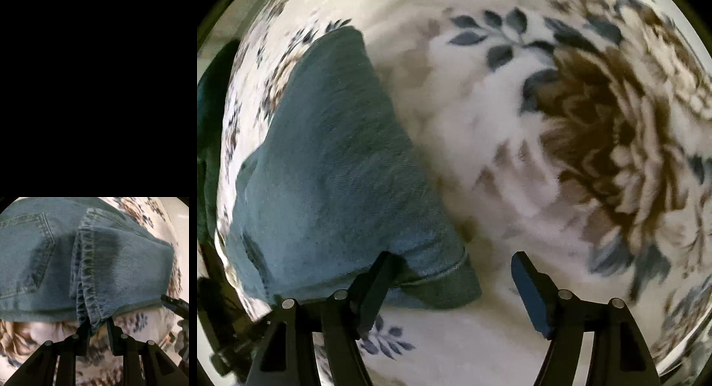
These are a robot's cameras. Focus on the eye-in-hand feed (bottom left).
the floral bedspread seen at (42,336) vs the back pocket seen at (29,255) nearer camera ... the back pocket
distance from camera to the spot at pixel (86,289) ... 11.8cm
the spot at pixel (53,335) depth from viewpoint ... 12.5cm
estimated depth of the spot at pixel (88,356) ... 15.7cm
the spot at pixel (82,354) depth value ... 6.2cm
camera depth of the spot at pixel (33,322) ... 10.9cm
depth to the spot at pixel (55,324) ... 12.7cm
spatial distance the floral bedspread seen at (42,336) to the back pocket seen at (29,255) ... 12.5cm
